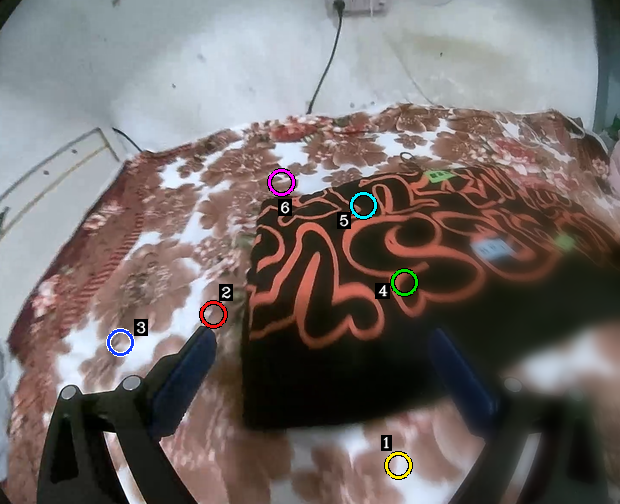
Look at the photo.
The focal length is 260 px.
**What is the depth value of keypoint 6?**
530mm

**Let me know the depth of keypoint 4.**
233mm

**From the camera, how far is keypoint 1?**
135mm

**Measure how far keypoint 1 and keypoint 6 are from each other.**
511mm

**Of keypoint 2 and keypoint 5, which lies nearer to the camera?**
keypoint 2

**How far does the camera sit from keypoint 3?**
257mm

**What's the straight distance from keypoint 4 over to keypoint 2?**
210mm

